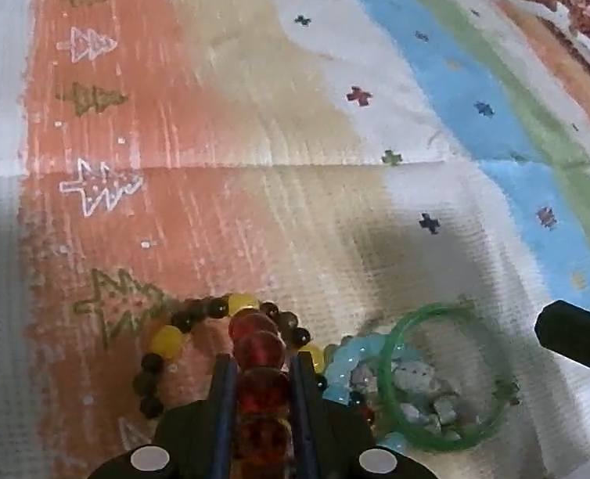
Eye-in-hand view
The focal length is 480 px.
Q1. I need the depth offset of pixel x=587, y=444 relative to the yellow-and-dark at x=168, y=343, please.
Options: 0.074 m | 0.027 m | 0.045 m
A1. 0.045 m

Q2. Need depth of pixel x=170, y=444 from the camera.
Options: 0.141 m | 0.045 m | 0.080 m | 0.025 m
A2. 0.080 m

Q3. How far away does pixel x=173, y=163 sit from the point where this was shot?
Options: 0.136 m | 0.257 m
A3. 0.257 m

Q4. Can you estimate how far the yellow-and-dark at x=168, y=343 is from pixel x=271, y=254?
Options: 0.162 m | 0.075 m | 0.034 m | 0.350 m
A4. 0.075 m

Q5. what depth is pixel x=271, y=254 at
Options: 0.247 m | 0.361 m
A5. 0.247 m

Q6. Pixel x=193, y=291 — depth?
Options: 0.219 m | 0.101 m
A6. 0.219 m

